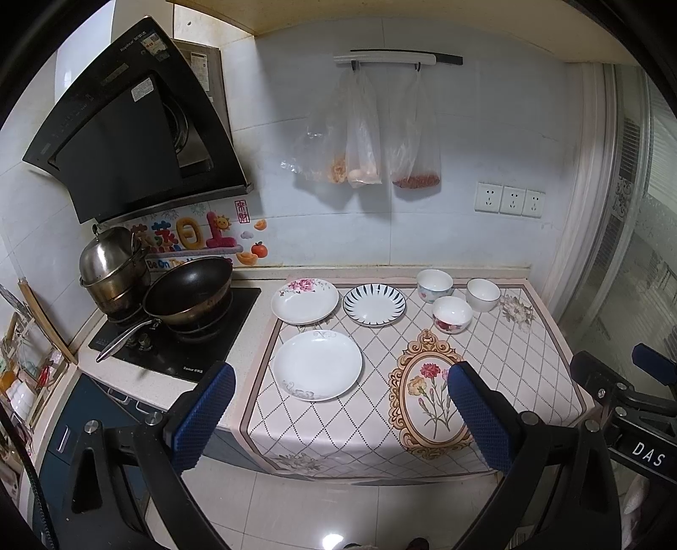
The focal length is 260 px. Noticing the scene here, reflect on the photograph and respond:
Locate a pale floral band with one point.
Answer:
(435, 284)

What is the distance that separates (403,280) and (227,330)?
1.918 ft

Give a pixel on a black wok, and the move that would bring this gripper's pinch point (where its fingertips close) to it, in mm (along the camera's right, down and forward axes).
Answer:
(188,292), offset (-516, -12, 644)

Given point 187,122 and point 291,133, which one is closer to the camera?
point 187,122

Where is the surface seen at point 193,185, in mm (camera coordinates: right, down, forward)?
(-441, -297, 645)

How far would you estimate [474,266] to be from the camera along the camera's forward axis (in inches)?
32.49

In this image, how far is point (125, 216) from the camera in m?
0.781

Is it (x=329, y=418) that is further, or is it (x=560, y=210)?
(x=560, y=210)

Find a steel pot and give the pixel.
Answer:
(111, 267)

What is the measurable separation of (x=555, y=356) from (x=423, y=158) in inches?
26.03

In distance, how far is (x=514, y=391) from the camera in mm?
480

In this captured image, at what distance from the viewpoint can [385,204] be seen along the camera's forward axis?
730 millimetres

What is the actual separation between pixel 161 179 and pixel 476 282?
93.6 cm

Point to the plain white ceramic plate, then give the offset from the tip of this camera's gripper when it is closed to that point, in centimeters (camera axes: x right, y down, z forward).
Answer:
[317, 365], offset (-5.7, 15.9, 48.2)

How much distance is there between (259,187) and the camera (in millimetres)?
728

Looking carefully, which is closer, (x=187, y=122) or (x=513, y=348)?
(x=187, y=122)

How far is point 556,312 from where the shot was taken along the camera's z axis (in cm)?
70.4

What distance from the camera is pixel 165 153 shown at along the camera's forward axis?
1.473 feet

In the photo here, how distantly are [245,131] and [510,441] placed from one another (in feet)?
2.661

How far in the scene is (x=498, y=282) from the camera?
804mm

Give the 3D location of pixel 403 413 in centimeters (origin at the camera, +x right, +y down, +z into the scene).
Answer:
(13.0, 26.9, 49.2)
